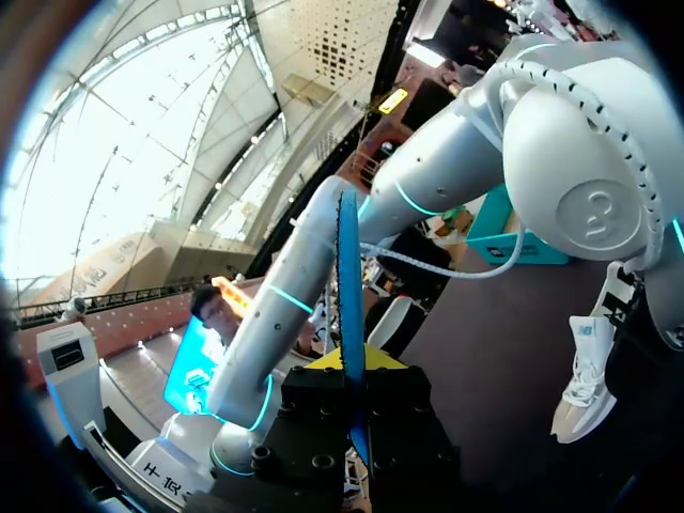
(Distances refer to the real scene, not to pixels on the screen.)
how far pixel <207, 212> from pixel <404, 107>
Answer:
6.08 m
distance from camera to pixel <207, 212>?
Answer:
4.84 m
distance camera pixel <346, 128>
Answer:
6.37 m
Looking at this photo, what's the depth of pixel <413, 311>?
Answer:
1.52 m
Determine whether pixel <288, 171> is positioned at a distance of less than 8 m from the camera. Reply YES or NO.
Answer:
YES
